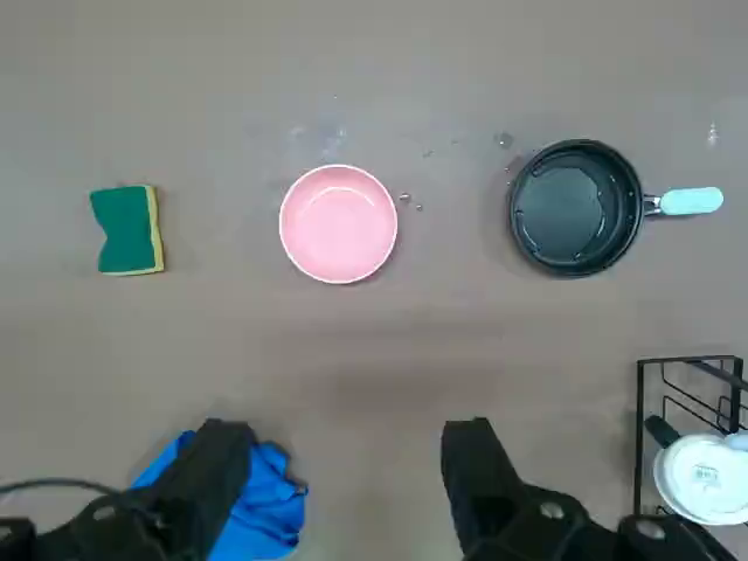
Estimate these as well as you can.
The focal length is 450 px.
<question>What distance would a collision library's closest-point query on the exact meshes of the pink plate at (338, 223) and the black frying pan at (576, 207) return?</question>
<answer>136 millimetres.</answer>
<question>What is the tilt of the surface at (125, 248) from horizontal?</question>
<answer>5°.</answer>
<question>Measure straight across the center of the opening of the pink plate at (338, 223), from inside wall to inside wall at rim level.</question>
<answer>122 millimetres.</answer>
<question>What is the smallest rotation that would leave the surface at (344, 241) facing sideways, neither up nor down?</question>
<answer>84°.</answer>
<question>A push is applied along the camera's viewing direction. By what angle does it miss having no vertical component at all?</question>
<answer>84°.</answer>
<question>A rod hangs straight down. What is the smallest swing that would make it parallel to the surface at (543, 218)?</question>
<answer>87°.</answer>
